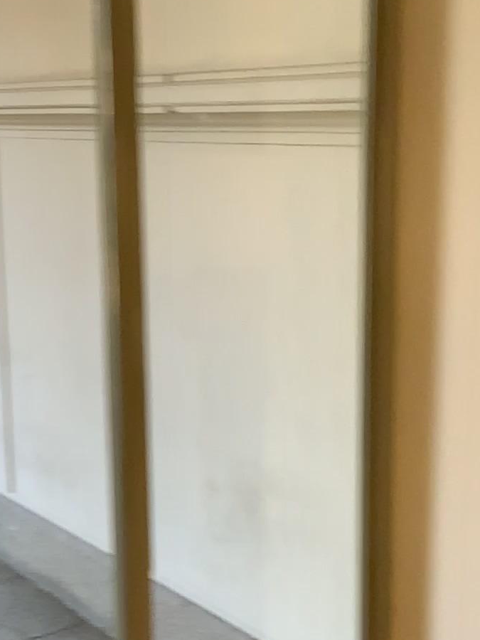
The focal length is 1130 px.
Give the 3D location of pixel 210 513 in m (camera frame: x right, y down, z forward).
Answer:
(-0.08, 0.54, 3.19)

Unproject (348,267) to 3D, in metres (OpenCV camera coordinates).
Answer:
(0.25, -0.12, 2.63)

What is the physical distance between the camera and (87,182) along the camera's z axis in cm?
367

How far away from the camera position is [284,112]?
2.68 m

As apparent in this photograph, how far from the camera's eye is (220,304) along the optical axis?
3.03m

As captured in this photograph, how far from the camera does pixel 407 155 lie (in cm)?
234

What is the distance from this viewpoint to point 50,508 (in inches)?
154

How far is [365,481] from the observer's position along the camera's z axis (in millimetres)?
2515

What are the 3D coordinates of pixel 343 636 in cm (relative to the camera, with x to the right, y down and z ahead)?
(25, 78, 283)

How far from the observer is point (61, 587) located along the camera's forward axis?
4.00 meters

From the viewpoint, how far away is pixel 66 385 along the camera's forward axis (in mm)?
3716

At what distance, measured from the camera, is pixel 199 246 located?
309cm
